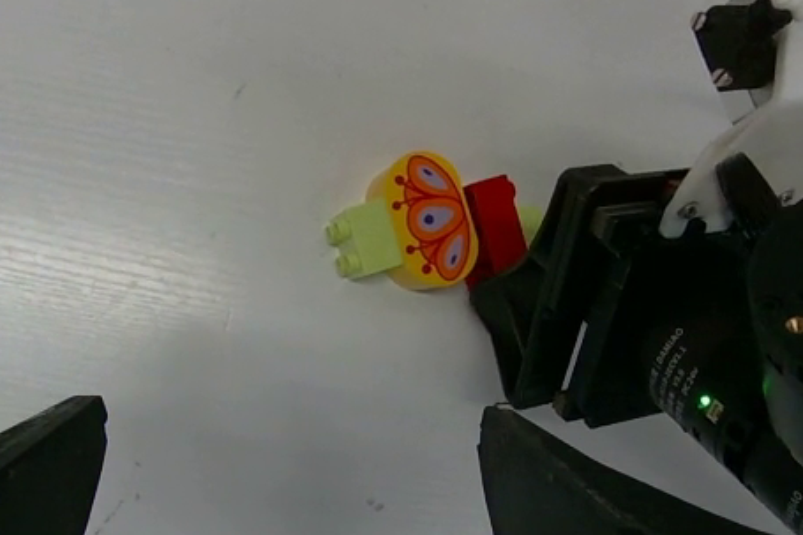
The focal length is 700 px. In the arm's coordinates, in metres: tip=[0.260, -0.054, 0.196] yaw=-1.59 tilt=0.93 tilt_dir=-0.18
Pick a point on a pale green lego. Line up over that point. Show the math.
Pale green lego: pixel (360, 232)
Spot straight below the gripper: (221, 386)
Error right in the image ≈ 0.060 m
Error up in the image ≈ 0.071 m
Image right, in the arm's axes = (cos(yaw), sin(yaw)) = (cos(-1.59), sin(-1.59)) = (-0.019, -1.000)
Image up, in the arm's axes = (-sin(yaw), cos(yaw)) = (1.000, -0.019)
Move = error right × image right + error up × image up = 0.060 × (-0.019, -1.000) + 0.071 × (1.000, -0.019) = (0.070, -0.061) m
Target = tip + move = (0.260, -0.054) + (0.070, -0.061) = (0.330, -0.115) m
Length of the move = √(0.070² + (-0.061)²) = 0.093 m
Lined up to begin with (within 0.02 m)? 0.093 ≥ 0.02, so no
